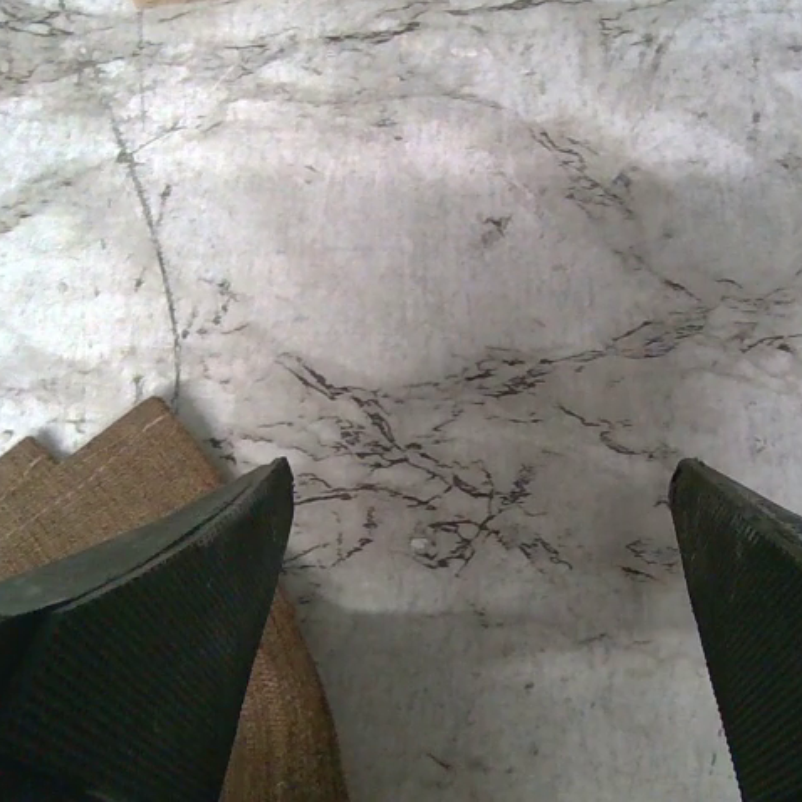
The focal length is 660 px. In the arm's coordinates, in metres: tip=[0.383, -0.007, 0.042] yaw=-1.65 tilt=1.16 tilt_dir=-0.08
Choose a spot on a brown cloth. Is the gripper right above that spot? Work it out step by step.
Brown cloth: pixel (36, 509)
Where the gripper would land: (471, 501)
Offset right in the image ≈ -0.116 m
Offset up in the image ≈ -0.003 m
Image right, in the arm's axes = (cos(yaw), sin(yaw)) = (cos(-1.65), sin(-1.65)) = (-0.079, -0.997)
Image up, in the arm's axes = (-sin(yaw), cos(yaw)) = (0.997, -0.079)
Move = offset right × image right + offset up × image up = -0.116 × (-0.079, -0.997) + (-0.003) × (0.997, -0.079) = (0.006, 0.116) m
Goal = tip + move = (0.383, -0.007) + (0.006, 0.116) = (0.389, 0.109) m
Distance to move = √(0.006² + 0.116²) = 0.116 m
Lined up (within 0.02 m)? 0.116 ≥ 0.02, so no
